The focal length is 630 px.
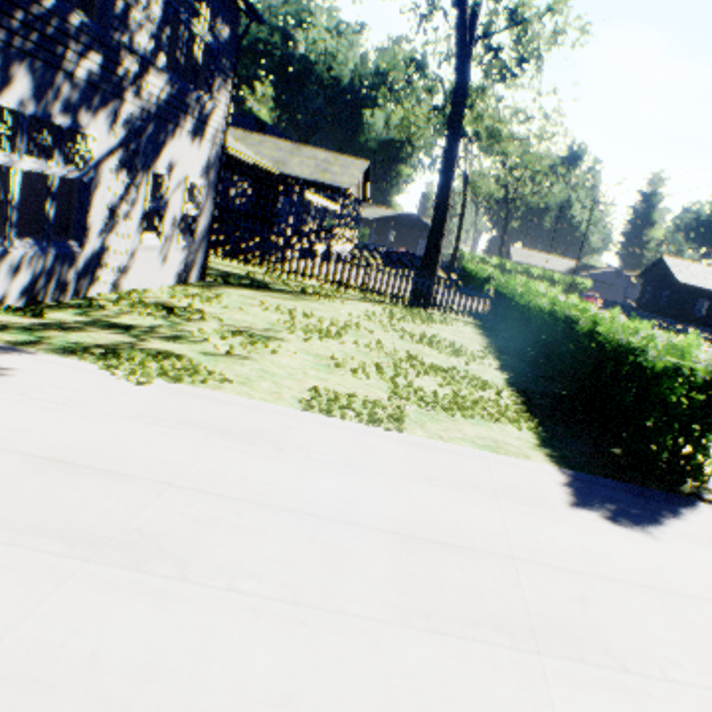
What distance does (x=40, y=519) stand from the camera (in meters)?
4.36

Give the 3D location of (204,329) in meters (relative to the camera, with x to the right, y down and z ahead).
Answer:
(-2.59, -0.41, 11.71)

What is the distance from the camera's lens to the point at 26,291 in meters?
10.6

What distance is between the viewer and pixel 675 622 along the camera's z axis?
4.37 meters

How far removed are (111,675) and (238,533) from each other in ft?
5.26

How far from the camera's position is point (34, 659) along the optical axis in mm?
3095

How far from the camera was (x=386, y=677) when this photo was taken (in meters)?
3.31

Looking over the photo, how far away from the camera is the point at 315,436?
7053 millimetres

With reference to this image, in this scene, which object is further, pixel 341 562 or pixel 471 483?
pixel 471 483

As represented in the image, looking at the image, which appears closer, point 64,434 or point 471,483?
point 64,434

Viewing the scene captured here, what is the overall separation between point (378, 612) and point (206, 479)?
6.96ft

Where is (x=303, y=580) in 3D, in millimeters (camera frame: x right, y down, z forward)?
(-324, 1488, 4133)

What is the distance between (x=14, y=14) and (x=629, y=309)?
58.2m

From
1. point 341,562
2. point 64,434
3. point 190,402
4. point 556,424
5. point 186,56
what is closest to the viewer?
point 341,562

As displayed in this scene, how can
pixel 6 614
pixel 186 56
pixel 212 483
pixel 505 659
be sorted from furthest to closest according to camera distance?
1. pixel 186 56
2. pixel 212 483
3. pixel 505 659
4. pixel 6 614

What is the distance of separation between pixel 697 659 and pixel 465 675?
180 centimetres

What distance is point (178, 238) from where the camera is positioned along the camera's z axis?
15.9m

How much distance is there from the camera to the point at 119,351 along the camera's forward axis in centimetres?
905

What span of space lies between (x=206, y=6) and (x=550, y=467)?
42.3 feet

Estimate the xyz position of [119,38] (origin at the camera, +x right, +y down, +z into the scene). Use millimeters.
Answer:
(-3873, -5288, 11707)

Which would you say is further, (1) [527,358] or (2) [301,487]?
(1) [527,358]

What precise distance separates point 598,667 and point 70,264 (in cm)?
1067

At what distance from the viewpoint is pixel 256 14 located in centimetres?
1677
